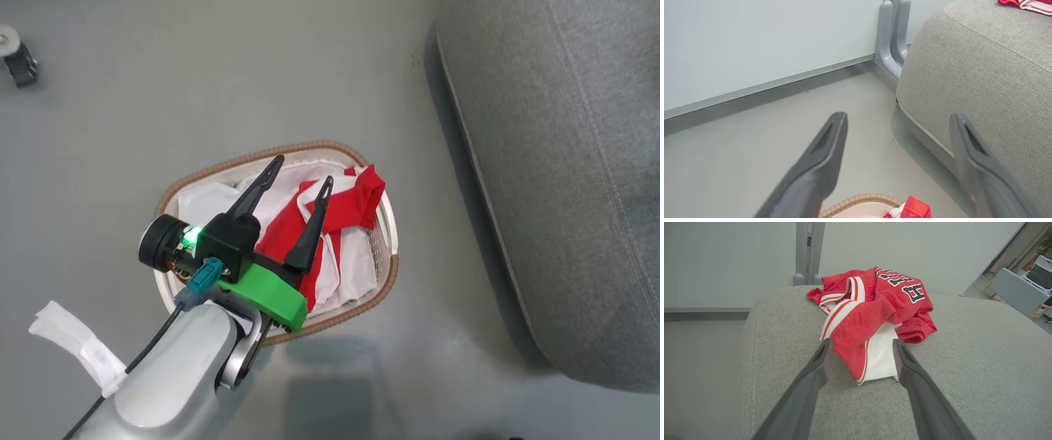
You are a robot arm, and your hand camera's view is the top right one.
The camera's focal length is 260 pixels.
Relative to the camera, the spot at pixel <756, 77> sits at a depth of 61.7 cm.
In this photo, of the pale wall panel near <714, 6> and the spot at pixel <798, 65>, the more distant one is the spot at pixel <798, 65>.
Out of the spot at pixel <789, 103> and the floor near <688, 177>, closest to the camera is the floor near <688, 177>.
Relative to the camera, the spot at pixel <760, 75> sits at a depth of 62.1 cm.
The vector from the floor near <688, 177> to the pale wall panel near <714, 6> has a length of 33.5 cm.
